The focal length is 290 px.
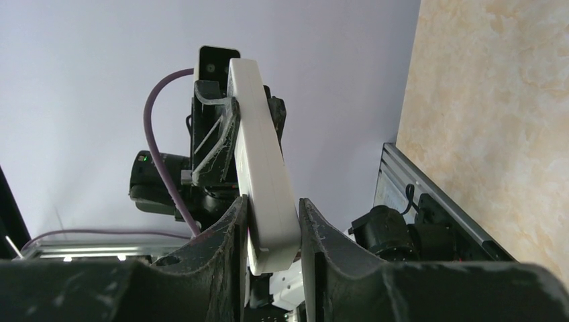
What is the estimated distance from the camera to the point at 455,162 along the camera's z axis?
1.458 feet

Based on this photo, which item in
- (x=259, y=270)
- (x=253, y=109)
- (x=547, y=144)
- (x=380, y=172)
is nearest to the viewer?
(x=259, y=270)

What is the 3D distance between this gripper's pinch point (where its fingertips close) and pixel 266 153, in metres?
0.03

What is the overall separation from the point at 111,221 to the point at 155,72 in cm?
42.2

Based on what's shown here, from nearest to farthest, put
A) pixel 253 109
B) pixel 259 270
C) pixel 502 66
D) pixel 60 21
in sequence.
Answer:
1. pixel 259 270
2. pixel 253 109
3. pixel 502 66
4. pixel 60 21

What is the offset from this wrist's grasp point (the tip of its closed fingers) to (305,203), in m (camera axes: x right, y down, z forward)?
(0.013, -0.002, -0.017)

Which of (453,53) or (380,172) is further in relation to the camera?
(380,172)

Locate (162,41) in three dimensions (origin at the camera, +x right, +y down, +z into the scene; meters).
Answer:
(-0.247, -0.246, 0.583)

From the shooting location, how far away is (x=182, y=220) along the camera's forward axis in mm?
332

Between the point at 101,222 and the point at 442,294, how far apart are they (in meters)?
0.90

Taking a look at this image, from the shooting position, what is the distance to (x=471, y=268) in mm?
34

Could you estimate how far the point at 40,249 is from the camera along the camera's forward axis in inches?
29.73

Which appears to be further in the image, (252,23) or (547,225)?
(252,23)

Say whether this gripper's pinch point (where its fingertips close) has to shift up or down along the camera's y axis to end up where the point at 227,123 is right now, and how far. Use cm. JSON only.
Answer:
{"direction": "up", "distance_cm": 4.4}

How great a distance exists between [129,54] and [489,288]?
0.70 metres

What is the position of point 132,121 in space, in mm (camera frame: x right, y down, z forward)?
(-343, -93, 651)

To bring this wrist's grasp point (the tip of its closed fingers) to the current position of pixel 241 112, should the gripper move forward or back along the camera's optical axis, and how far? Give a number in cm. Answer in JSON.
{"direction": "forward", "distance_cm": 2.1}

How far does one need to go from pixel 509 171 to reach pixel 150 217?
0.77 meters

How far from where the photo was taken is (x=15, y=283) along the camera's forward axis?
3.2cm

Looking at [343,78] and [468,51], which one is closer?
[468,51]

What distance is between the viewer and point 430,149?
1.684 ft

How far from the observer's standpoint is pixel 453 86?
44.3 centimetres

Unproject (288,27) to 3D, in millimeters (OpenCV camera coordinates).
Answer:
(8, -275, 586)

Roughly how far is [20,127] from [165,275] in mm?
837

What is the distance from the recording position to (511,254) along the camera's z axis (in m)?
0.34

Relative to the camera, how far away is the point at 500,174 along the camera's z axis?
35.7 centimetres

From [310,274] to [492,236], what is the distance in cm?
38.6
